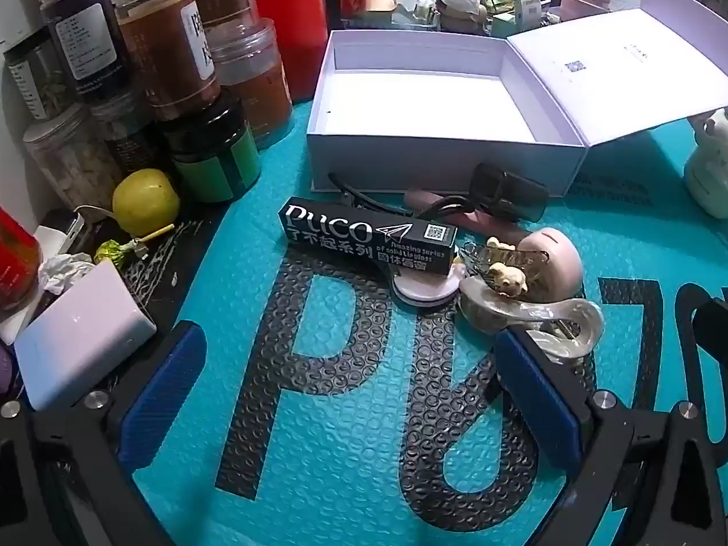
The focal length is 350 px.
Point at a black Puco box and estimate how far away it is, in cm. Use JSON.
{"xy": [381, 236], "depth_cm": 20.9}
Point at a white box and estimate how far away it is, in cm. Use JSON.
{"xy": [410, 110], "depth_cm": 35.1}
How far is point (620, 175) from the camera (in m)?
0.286
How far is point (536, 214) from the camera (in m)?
0.226
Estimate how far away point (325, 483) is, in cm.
14.6
